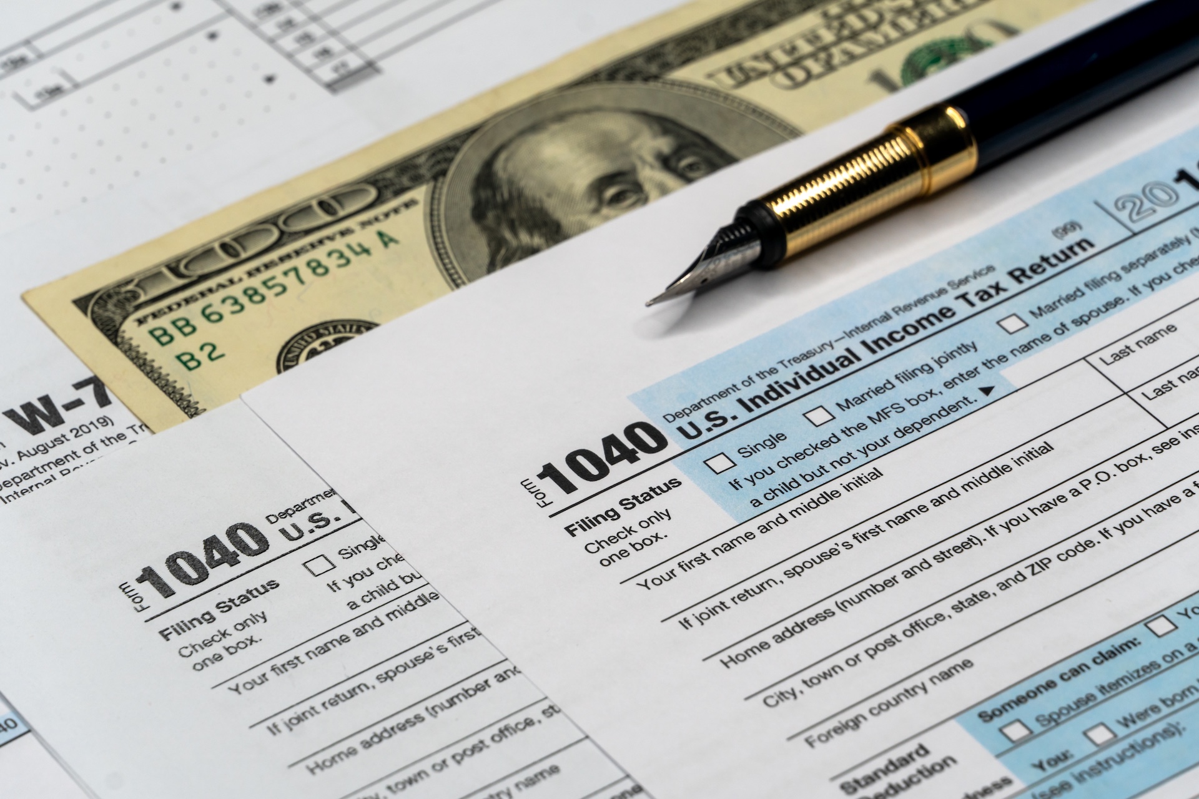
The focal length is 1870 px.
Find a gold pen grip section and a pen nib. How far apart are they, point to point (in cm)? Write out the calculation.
Gold pen grip section: pixel (877, 176), depth ≈ 24.6 cm
Pen nib: pixel (717, 261), depth ≈ 24.1 cm
Offset across the image ≈ 2.4 cm
Depth offset = 24.6 − 24.1 = 0.5 cm
Straight-line distance = √(offset across the image² + depth offset²) = √(2.4² + 0.5²) = 2.5 cm
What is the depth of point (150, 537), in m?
0.22
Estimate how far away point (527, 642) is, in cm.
21.3
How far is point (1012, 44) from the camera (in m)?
0.27
